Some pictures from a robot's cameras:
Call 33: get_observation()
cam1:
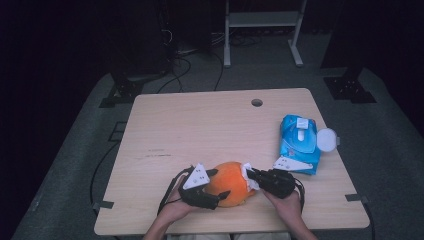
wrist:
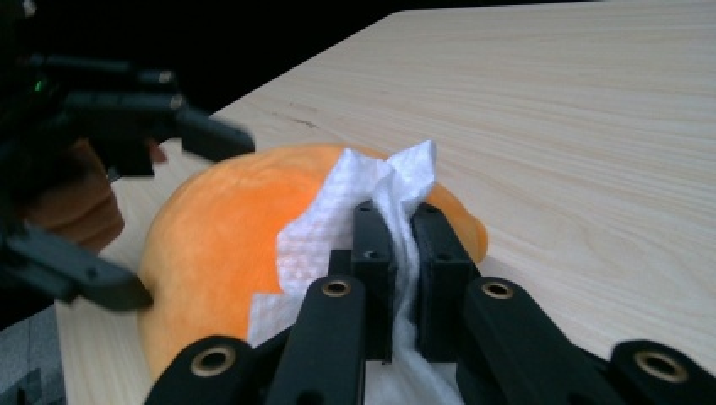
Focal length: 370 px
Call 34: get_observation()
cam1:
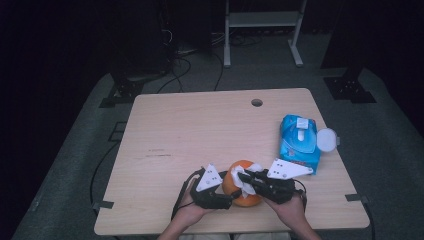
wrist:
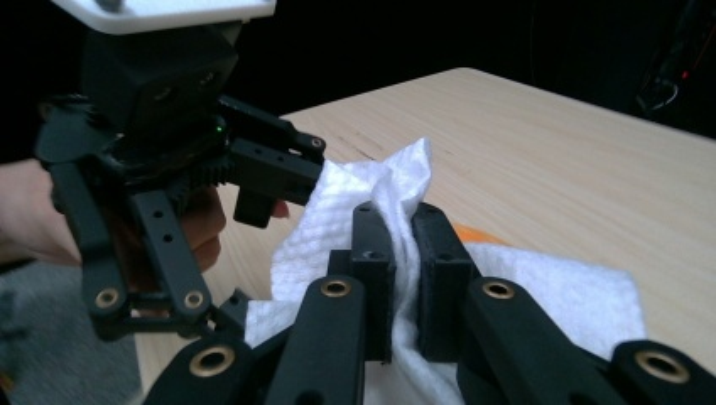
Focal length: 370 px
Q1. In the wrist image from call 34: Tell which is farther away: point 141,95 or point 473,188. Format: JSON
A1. {"estimate": "point 473,188"}

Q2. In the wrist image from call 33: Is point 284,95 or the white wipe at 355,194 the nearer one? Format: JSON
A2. {"estimate": "white wipe at 355,194"}

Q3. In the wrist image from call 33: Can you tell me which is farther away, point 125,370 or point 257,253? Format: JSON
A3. {"estimate": "point 125,370"}

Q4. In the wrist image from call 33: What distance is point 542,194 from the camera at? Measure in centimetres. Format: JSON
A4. {"estimate_cm": 21.7}

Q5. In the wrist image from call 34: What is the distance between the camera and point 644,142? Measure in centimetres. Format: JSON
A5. {"estimate_cm": 42.4}

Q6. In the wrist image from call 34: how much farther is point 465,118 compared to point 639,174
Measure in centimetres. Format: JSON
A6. {"estimate_cm": 13.0}

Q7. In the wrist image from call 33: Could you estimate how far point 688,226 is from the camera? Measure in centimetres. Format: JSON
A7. {"estimate_cm": 17.4}

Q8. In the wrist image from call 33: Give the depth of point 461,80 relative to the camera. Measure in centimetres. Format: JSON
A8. {"estimate_cm": 36.5}

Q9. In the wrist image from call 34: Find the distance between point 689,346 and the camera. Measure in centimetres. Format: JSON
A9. {"estimate_cm": 22.2}

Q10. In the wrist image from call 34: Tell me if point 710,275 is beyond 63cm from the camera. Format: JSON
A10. {"estimate": false}

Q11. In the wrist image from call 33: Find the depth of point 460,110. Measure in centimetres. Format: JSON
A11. {"estimate_cm": 32.0}

